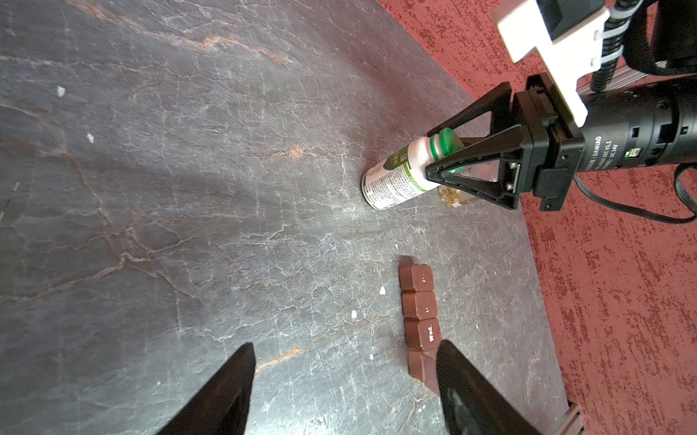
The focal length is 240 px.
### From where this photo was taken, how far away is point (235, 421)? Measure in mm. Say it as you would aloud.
eighty-one millimetres

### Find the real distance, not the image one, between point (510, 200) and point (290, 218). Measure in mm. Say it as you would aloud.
one hundred ninety-six millimetres

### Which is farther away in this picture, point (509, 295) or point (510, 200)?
point (509, 295)

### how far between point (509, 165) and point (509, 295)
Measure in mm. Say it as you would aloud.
four hundred nineteen millimetres

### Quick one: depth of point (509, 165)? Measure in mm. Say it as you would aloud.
one hundred ninety-three millimetres

